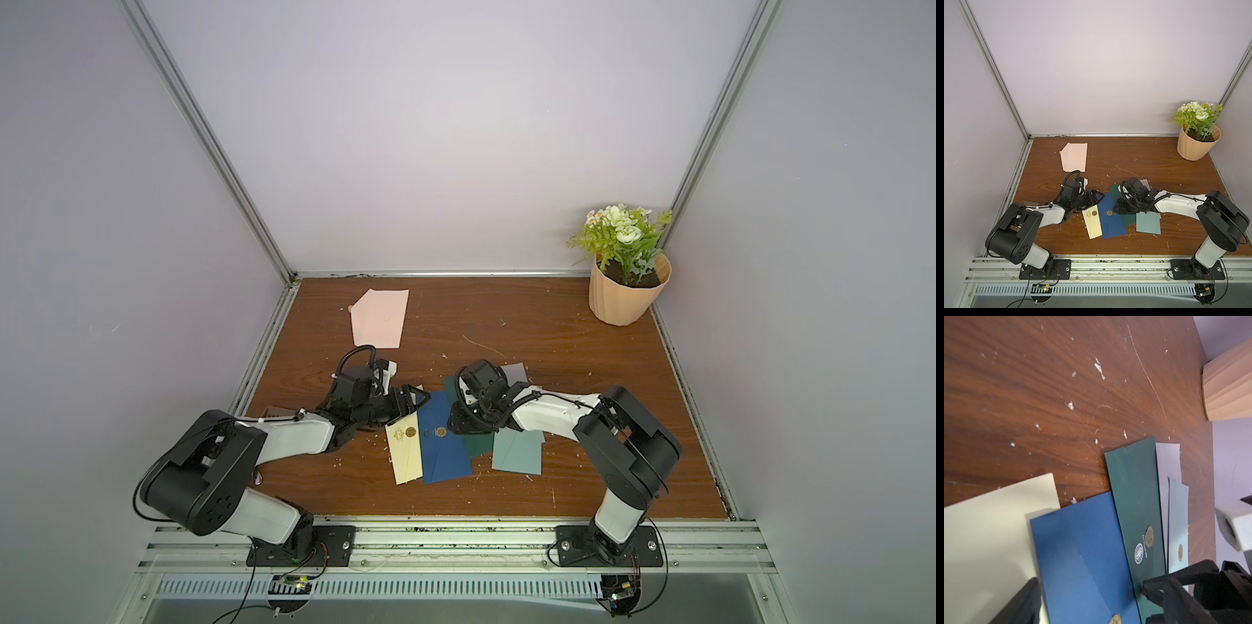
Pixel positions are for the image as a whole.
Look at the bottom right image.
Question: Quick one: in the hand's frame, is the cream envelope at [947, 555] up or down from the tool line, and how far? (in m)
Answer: up: 0.031 meters

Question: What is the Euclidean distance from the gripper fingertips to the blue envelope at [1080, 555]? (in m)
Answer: 0.034 meters

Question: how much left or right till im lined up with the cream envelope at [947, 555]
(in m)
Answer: left: 0.064 meters

